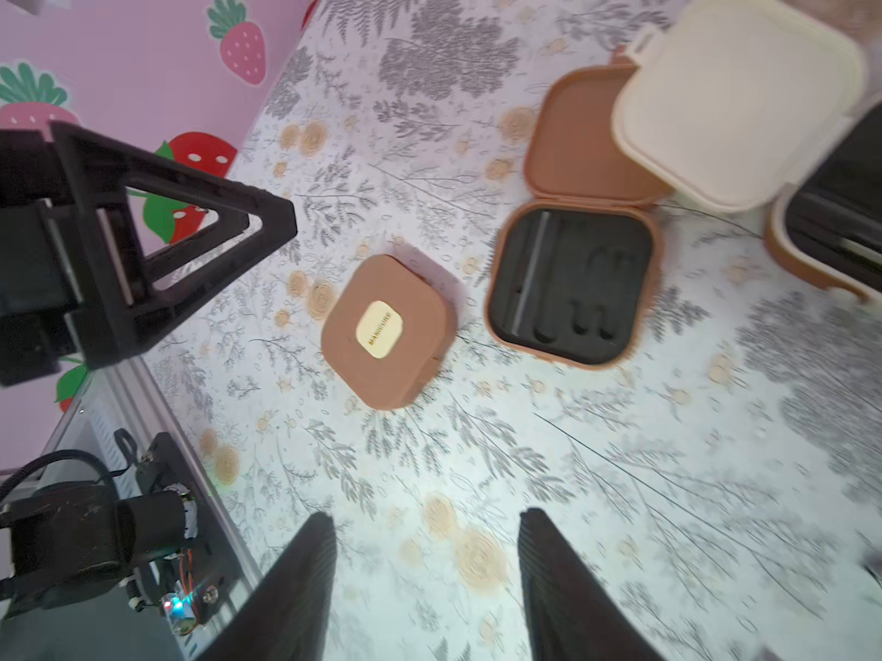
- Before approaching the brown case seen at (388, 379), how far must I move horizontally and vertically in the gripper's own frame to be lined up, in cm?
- The gripper should go 3.2 centimeters left and 8.6 centimeters down.
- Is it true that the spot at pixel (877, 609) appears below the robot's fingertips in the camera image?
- Yes.
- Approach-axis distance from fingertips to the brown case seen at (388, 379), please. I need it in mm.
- 193 millimeters from the fingertips.
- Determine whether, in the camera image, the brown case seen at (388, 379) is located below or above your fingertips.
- In the camera image, the brown case seen at (388, 379) is above the fingertips.
